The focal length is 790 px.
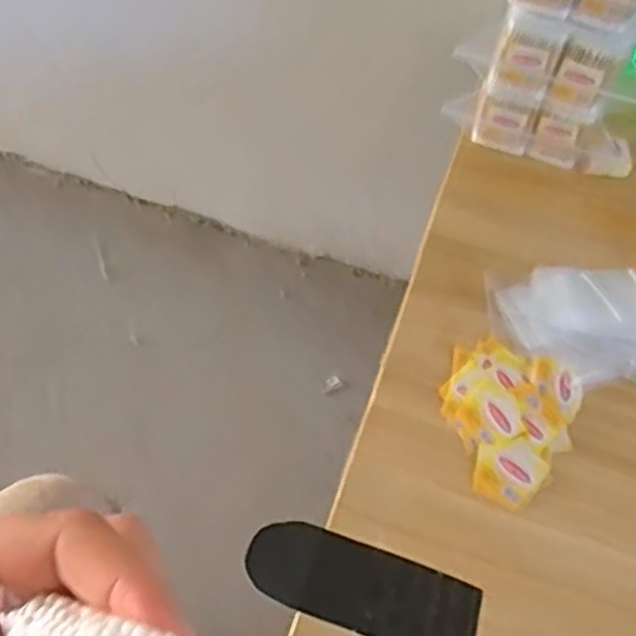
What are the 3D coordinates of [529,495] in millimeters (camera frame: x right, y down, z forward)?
(165, 138, 622)

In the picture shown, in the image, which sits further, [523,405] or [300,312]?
[300,312]

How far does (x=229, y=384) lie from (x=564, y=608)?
2.529 feet

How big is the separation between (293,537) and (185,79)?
0.925 meters

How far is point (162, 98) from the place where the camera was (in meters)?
1.321

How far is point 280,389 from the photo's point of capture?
1250 mm

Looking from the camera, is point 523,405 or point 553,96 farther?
point 553,96

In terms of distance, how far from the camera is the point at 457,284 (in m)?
0.736

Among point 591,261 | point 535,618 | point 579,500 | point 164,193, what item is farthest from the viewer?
point 164,193

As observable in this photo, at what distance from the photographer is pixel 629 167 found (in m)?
0.840

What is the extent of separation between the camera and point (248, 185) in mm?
1379

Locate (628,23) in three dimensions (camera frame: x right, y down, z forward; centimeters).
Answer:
(28.3, -26.9, 72.7)

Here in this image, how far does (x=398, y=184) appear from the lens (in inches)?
51.82

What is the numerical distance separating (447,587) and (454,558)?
0.022 m

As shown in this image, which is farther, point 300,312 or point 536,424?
point 300,312

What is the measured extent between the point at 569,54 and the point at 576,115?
67 millimetres

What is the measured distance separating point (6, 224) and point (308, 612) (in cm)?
102.4

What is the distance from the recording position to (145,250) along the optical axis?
135.6cm

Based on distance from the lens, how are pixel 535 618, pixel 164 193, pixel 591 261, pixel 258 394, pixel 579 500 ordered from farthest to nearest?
pixel 164 193 → pixel 258 394 → pixel 591 261 → pixel 579 500 → pixel 535 618

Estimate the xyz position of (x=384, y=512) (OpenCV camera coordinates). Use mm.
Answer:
(51, 148, 603)

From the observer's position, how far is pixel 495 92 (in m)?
0.788

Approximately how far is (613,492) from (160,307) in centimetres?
86.1

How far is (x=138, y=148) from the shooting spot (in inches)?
54.23
